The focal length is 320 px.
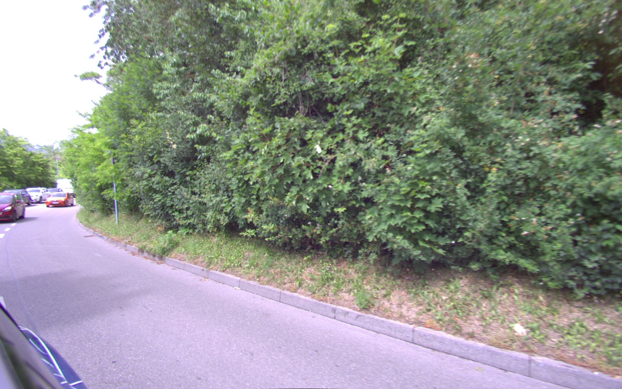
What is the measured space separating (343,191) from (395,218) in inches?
34.5

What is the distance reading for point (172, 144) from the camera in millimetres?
8566

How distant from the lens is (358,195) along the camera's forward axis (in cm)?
428

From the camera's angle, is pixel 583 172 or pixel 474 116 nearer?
pixel 583 172

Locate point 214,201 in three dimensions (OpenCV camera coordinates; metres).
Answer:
(-1.87, 0.15, 6.62)

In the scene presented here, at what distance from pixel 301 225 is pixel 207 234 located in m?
3.25

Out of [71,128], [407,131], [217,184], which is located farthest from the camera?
[71,128]

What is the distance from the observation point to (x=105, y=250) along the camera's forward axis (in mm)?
9313

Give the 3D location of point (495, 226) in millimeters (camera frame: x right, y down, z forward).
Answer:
(1811, 304, 3091)

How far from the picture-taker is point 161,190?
8.32 meters

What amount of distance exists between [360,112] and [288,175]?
1.53m

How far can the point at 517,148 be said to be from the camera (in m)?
3.31

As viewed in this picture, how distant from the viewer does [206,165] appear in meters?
7.84

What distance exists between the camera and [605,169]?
2.87 m

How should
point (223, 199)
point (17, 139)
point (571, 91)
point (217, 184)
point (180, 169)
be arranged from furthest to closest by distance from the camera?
point (17, 139) → point (180, 169) → point (217, 184) → point (223, 199) → point (571, 91)

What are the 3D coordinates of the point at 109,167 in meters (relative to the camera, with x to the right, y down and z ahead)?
(-7.59, -0.97, 12.49)

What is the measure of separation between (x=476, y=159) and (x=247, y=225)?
4.41 metres

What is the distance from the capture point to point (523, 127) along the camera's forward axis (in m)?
3.34

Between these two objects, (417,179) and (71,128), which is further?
(71,128)

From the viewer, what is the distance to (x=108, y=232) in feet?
37.5

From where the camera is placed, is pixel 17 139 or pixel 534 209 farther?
pixel 17 139

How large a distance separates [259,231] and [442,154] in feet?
12.4

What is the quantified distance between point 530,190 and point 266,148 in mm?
3707
